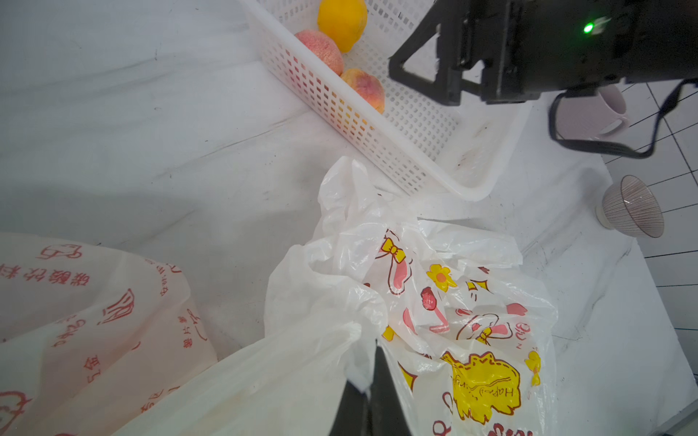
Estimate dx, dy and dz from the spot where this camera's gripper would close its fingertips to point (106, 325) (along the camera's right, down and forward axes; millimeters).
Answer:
(-141, 4, 40)

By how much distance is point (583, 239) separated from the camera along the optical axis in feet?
1.47

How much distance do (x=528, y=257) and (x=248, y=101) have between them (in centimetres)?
45.5

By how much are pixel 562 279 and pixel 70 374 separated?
21.66 inches

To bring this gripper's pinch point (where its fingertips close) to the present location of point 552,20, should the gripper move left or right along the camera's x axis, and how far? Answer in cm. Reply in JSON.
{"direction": "right", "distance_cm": 11.9}

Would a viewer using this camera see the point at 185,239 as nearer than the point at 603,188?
Yes

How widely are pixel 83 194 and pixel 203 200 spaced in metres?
0.09

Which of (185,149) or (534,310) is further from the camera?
(534,310)

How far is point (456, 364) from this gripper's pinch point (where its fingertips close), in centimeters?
22.1

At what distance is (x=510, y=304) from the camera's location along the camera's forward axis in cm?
30.7

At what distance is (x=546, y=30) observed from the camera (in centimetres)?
15.6

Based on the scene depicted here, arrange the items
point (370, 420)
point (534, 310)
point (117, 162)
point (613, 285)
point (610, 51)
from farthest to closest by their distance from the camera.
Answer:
point (613, 285), point (534, 310), point (117, 162), point (610, 51), point (370, 420)

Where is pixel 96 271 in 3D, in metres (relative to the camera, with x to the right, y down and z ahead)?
(-0.151, 0.028, 0.139)

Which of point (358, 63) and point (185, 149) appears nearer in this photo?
point (185, 149)

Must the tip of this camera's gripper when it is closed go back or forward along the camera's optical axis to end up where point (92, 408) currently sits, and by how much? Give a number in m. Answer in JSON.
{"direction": "forward", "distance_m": 0.031}

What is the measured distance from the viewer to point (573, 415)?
33.7 centimetres

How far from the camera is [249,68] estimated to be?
0.31m

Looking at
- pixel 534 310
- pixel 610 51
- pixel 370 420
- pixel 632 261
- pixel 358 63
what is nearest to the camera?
pixel 370 420

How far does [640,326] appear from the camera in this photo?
1.434 feet

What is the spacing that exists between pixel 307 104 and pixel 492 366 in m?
0.37

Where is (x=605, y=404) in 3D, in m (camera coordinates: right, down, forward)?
(0.362, 0.258, 0.362)

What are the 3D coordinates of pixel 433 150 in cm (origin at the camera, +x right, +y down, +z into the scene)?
(11.2, -9.9, 38.0)

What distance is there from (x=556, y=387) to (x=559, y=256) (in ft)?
0.62

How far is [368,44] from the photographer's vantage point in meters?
0.38

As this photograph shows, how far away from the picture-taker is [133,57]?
0.880 feet

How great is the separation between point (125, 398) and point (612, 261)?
0.69m

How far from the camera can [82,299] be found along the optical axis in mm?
130
